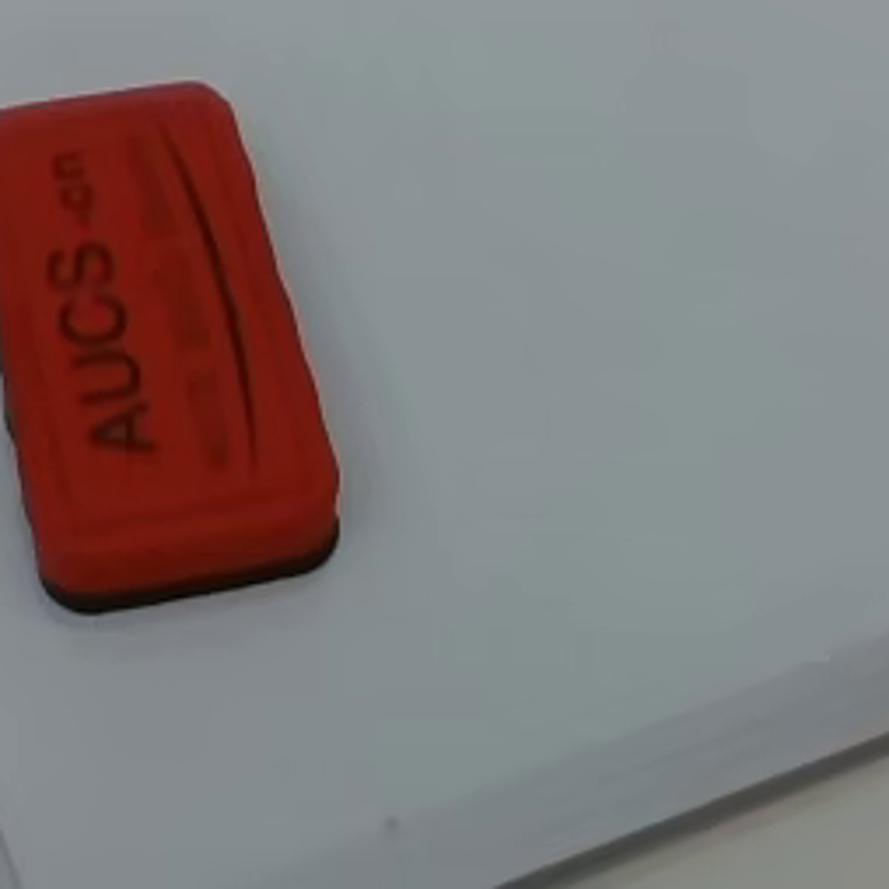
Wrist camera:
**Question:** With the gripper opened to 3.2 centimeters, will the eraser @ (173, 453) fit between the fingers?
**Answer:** No

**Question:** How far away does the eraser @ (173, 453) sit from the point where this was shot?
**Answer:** ~31.9 centimeters

